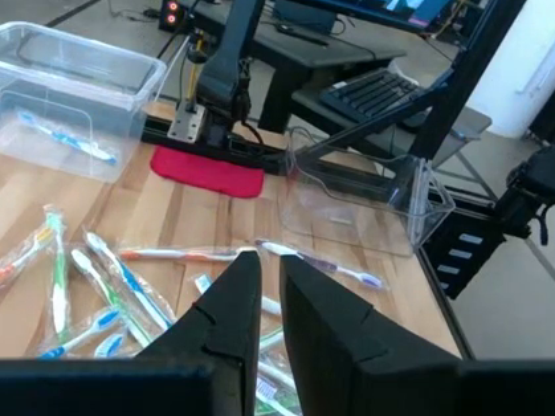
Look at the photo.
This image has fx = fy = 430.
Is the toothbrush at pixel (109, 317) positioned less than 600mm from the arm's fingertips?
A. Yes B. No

A. Yes

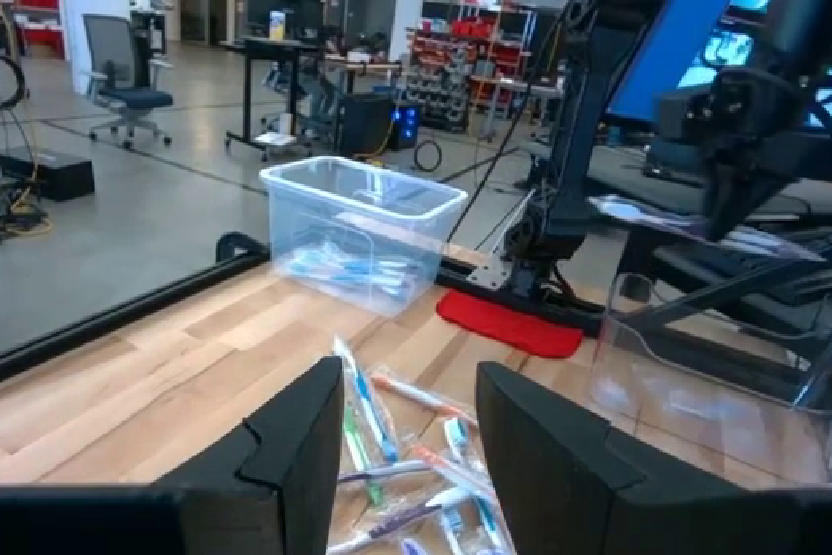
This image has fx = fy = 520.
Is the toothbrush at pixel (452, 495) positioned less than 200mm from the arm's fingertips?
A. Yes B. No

B. No

